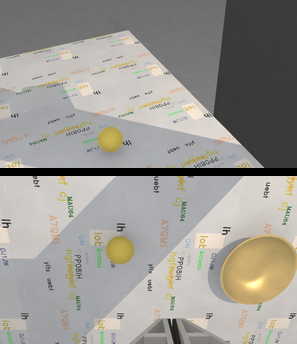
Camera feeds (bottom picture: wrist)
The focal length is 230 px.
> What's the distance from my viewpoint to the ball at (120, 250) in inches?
around 11.8 in
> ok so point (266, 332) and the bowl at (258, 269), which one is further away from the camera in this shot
point (266, 332)
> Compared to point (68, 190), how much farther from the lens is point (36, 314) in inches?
around 2.9 in
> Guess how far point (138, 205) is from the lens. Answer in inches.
around 12.4 in
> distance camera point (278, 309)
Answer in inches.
around 16.1 in
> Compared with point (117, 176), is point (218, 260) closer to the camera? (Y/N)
N
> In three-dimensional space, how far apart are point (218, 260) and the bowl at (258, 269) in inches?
around 2.7 in
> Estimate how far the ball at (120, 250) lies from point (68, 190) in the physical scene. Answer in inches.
around 4.1 in
